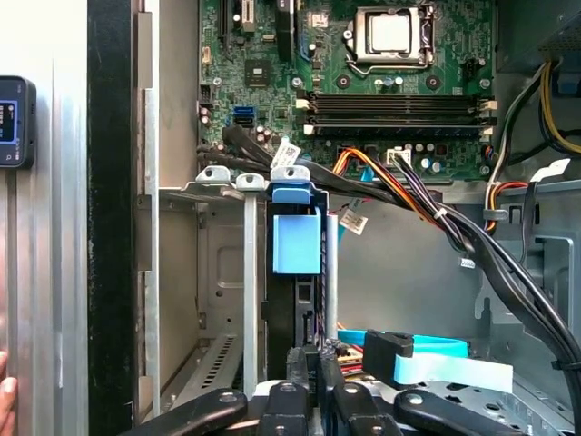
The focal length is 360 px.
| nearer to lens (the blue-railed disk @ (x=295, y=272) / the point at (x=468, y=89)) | blue-railed disk @ (x=295, y=272) |
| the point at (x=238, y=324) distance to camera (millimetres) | 312 |
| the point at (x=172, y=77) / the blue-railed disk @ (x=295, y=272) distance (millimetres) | 160 |
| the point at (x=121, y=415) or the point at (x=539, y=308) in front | point at (x=121, y=415) |
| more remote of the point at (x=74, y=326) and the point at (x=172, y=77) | point at (x=74, y=326) |
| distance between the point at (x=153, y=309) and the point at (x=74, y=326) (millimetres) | 226 |
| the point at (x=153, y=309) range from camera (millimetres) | 150 |
